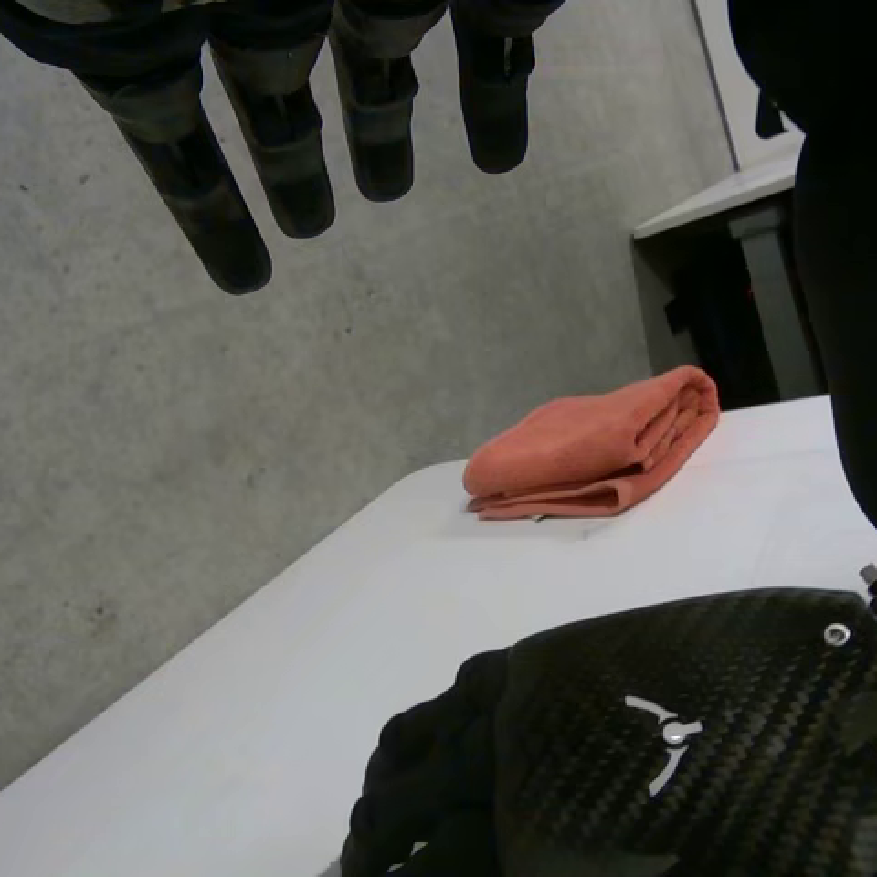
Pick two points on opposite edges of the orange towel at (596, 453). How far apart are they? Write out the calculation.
True size ≈ 25.2 cm
Edge pixels: (466, 488), (715, 423)
Size in pixels = √((715 - 466)² + (488 - 423)²) = 257 px
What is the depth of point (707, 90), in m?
2.437
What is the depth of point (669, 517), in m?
0.572
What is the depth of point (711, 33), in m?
2.337
